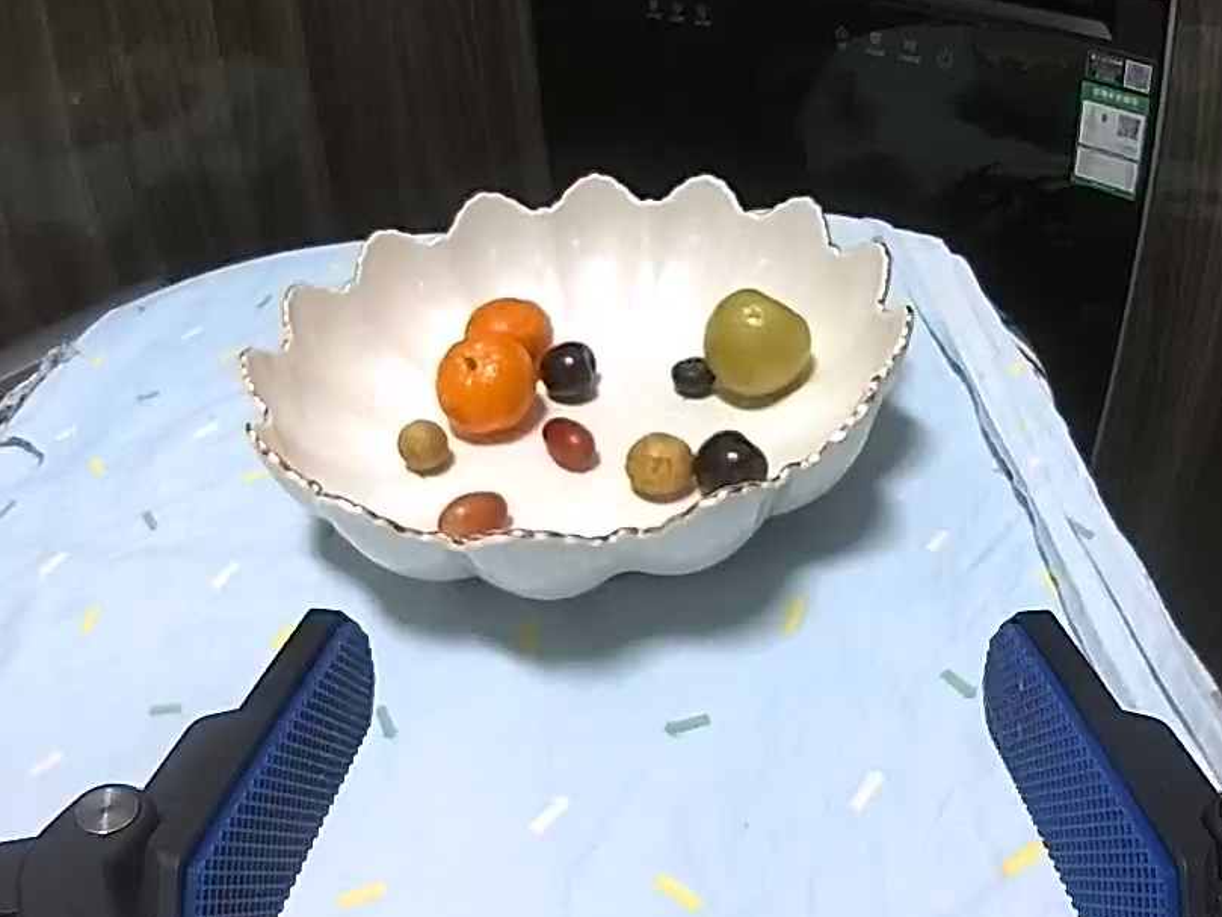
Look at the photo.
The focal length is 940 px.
Quick check: width of the green fruit at (759, 343)? A rough figure will do. roughly 5 centimetres
Depth reading at the built-in dishwasher at (848, 73)? A rough figure will do. roughly 62 centimetres
depth from camera for the blue cloth at (603, 904)
A rough figure will do. roughly 23 centimetres
Along the viewing direction, how far away is the white scalloped bowl at (665, 552)? A rough figure will do. roughly 30 centimetres
